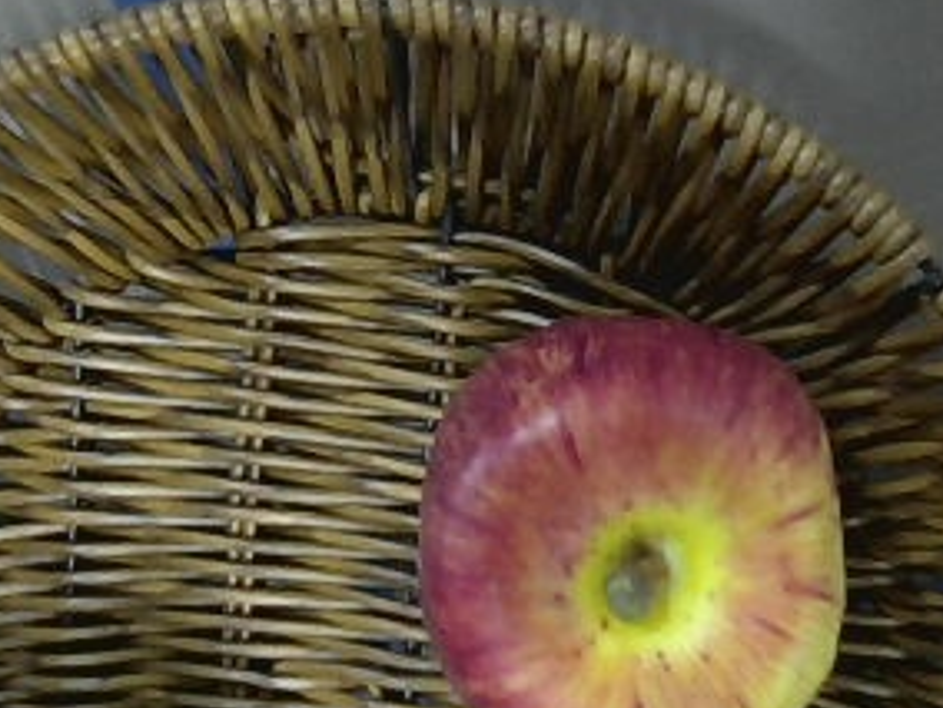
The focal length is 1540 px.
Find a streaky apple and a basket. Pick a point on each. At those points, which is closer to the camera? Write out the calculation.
Streaky apple: pixel (629, 516), depth ≈ 21.1 cm
Basket: pixel (51, 420), depth ≈ 26.7 cm
Comparison: 21.1 < 26.7
Answer: streaky apple
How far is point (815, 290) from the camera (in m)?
0.248
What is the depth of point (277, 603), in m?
0.275
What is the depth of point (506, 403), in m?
0.212
